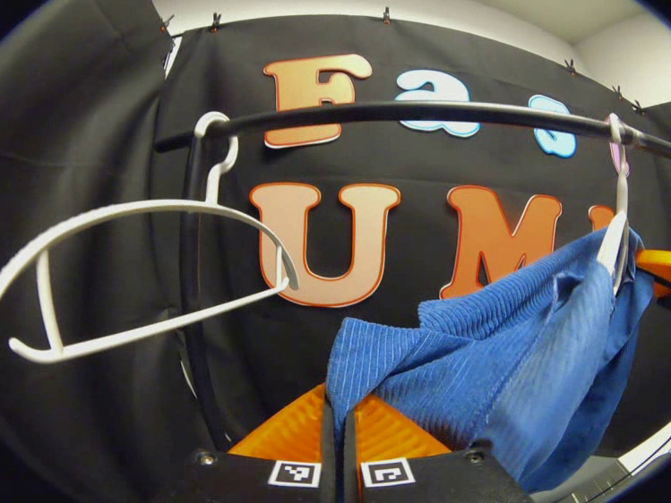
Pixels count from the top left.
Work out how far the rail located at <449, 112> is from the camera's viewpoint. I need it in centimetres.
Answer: 15.1 centimetres.
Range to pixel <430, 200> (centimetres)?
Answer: 59.2 centimetres.
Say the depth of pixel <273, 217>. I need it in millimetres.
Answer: 601 millimetres.
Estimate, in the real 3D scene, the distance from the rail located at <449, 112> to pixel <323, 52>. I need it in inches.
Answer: 24.9 inches.
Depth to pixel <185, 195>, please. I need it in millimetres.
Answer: 197 millimetres.
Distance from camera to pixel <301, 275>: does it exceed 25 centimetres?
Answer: Yes.
